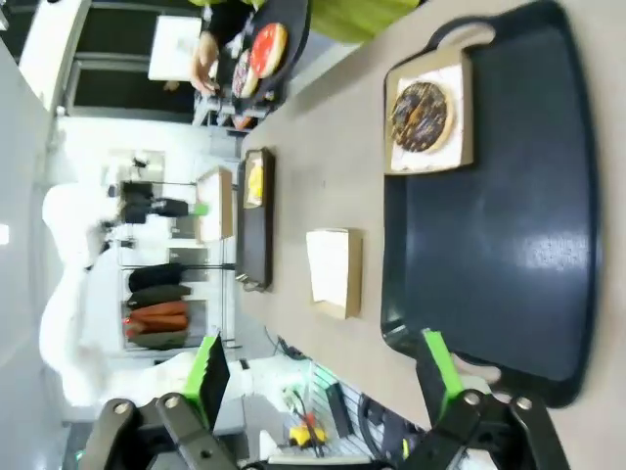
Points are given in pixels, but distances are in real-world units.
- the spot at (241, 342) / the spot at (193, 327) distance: 2.1 ft.
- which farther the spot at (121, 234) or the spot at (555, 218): The spot at (121, 234).
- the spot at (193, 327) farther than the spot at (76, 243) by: 11.7 ft.
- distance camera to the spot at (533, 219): 1.0 ft.
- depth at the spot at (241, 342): 13.7 ft.
